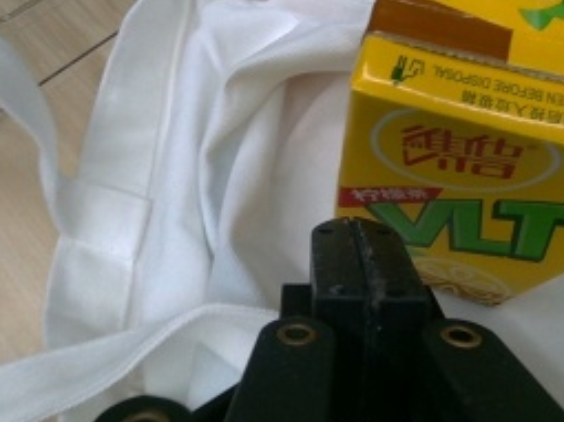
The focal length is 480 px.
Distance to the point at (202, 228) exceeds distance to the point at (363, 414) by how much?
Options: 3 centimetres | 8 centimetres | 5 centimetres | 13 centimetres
8 centimetres

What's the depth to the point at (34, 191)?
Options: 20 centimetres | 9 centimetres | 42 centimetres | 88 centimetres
20 centimetres

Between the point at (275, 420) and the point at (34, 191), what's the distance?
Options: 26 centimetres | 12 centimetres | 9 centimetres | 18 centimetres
18 centimetres

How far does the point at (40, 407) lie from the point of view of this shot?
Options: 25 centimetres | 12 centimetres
12 centimetres

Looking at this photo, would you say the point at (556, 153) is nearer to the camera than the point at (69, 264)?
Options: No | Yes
Yes

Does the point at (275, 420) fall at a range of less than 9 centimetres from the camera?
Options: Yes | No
Yes

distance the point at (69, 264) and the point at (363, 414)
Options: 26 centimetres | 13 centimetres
13 centimetres

